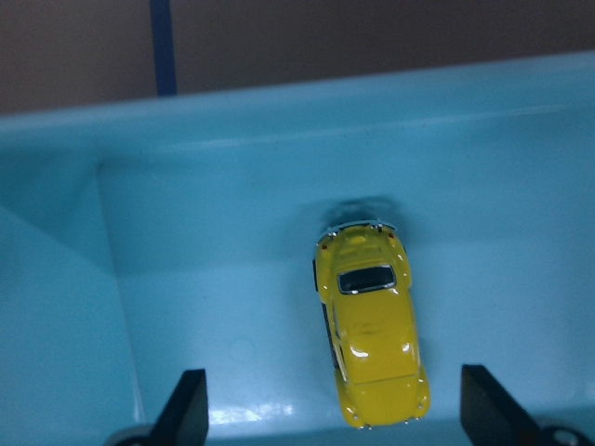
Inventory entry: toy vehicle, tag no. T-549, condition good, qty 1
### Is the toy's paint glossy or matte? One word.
Glossy

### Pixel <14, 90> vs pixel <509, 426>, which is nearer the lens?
pixel <509, 426>

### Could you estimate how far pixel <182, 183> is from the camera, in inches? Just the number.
8.8

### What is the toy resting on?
It is resting on the smooth bottom of a light blue container.

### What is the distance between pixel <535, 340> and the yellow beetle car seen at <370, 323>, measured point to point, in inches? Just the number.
4.0

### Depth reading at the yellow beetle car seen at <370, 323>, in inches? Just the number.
7.8

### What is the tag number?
Tag no. T-549

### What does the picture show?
A small yellow toy car sits in a light blue container, with the dark tips of a gripper at the bottom edge.

